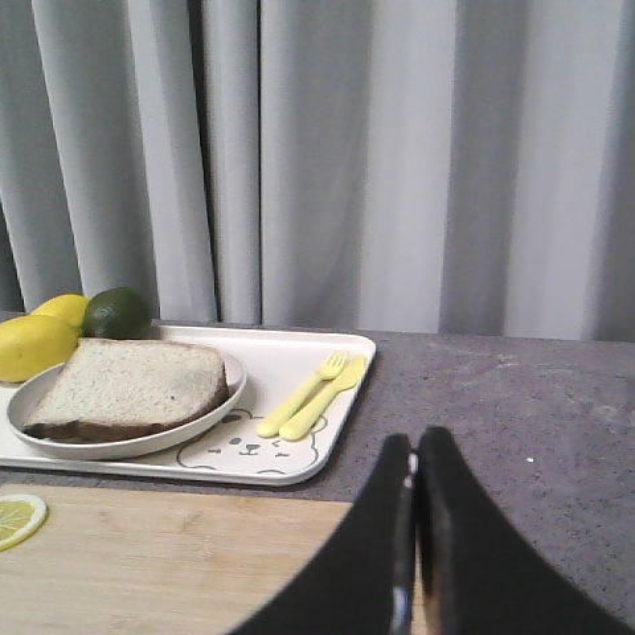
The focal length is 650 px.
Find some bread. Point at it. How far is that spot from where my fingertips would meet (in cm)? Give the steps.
Where the fingertips would meet: at (427, 481), depth ≈ 11.7 cm
Bread: at (122, 389), depth ≈ 54.5 cm
Ahead = object depth - fingertip depth = 54.5 - 11.7 = 42.8 cm
Right of the fingertips ≈ -24.3 cm
Down from the fingertips ≈ 4.1 cm
Distance = sqrt(ahead^2 + right^2 + down^2) = sqrt(42.8^2 + (-24.3)^2 + 4.1^2) = 49.4 cm
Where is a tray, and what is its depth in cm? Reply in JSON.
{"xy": [278, 357], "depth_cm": 70.4}
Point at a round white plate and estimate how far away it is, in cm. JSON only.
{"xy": [35, 389], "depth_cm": 58.5}
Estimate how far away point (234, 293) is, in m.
0.795
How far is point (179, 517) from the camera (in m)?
0.441
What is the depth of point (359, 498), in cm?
8.9
